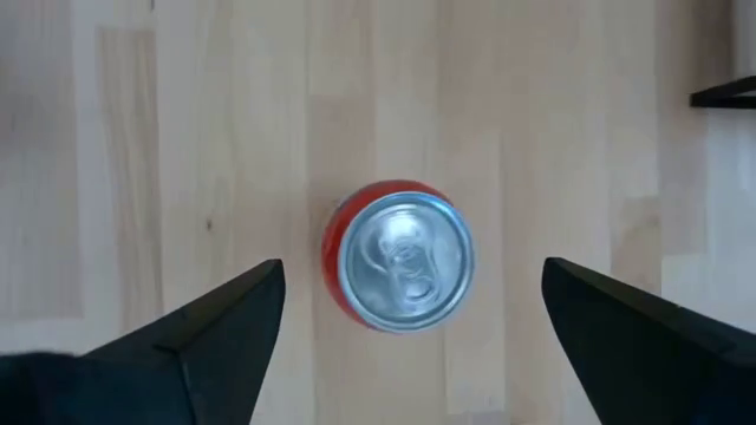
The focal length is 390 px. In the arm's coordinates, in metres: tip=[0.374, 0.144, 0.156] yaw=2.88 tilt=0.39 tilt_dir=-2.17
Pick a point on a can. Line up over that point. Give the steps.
Can: pixel (397, 253)
Spot straight below the gripper: (392, 260)
Gap right in the picture ≈ 0.002 m
Gap up in the picture ≈ 0.003 m
Picture right, in the arm's axes = (cos(yaw), sin(yaw)) = (cos(2.88), sin(2.88)) = (-0.966, 0.259)
Picture up, in the arm's axes = (-sin(yaw), cos(yaw)) = (-0.259, -0.966)
Move = gap right · picture right + gap up · picture up = 0.002 · (-0.966, 0.259) + 0.003 · (-0.259, -0.966) = (-0.003, -0.002) m
Goal = tip + move = (0.374, 0.144) + (-0.003, -0.002) = (0.371, 0.142) m
Length of the move = √((-0.003)² + (-0.002)²) = 0.004 m
Lined up before the move (within 0.02 m)? 0.004 < 0.02, so yes
